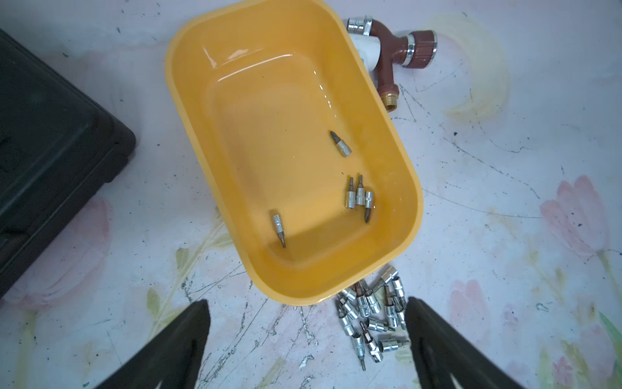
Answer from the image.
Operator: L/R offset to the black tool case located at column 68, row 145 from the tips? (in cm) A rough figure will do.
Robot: 18 centimetres to the left
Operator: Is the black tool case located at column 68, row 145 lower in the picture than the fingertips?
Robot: no
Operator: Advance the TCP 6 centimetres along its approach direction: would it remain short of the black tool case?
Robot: yes
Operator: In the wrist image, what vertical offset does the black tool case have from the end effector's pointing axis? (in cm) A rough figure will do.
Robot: 4 centimetres up
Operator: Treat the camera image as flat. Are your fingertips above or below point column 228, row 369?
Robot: above
